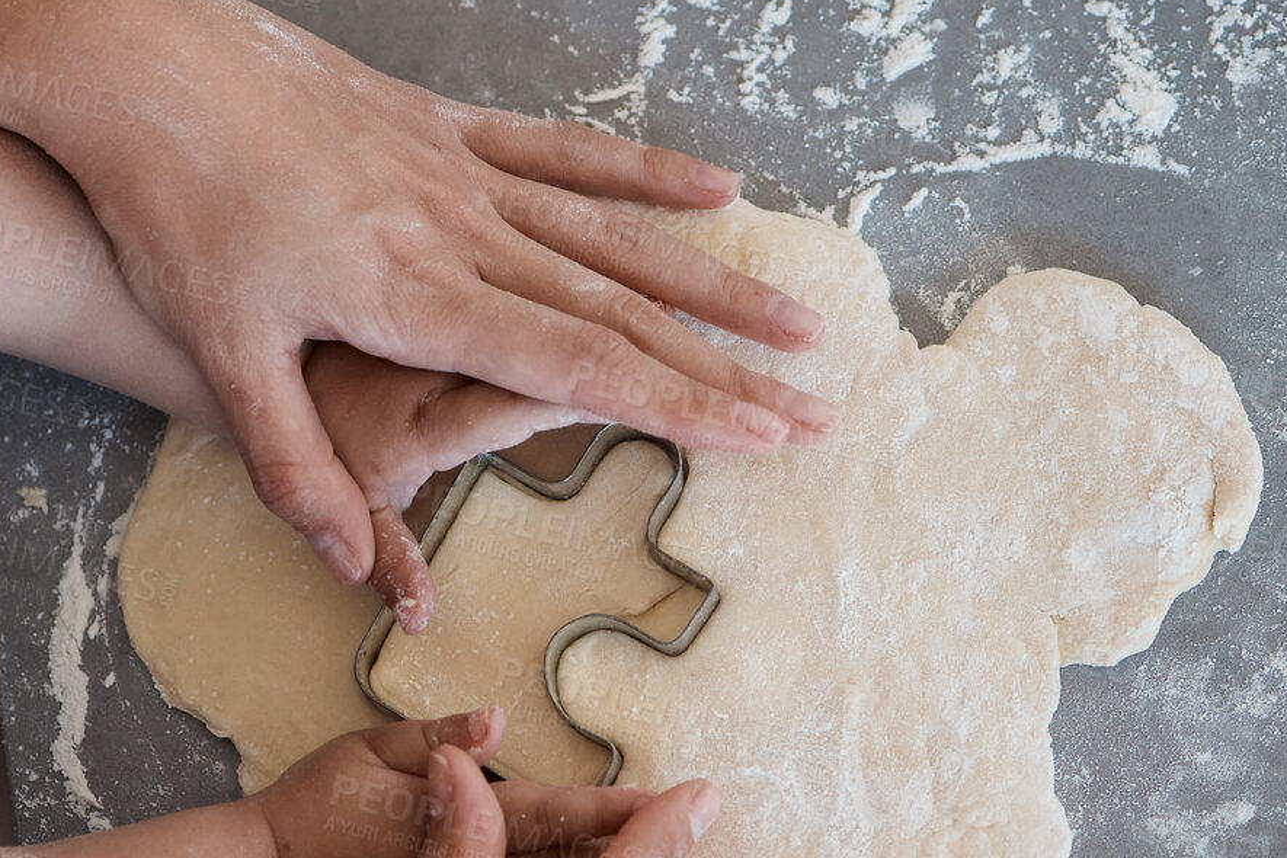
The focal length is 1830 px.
need distance the metal cookie cutter at pixel (576, 621) to the rolled out dough at pixel (812, 653)

4.9 cm

Taking 30 cm as the threshold, is the metal cookie cutter at pixel (576, 621) beyond it from the camera?

yep

How distant is the spot at (522, 551) from the spot at (560, 66)?

11.9 cm

Estimate depth: the spot at (375, 3).

42.7 cm

What depth does the camera see the rolled out dough at?

37.7 cm

